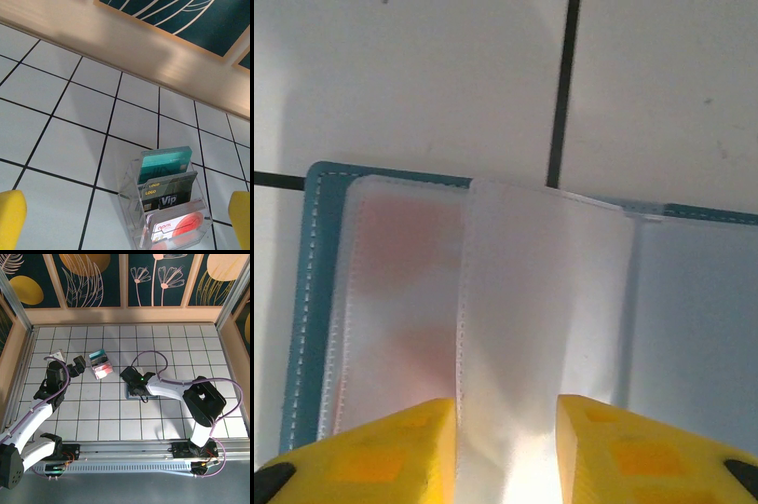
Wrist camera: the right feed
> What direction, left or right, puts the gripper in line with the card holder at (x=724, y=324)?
Right
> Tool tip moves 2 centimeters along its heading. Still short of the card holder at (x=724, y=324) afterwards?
Yes
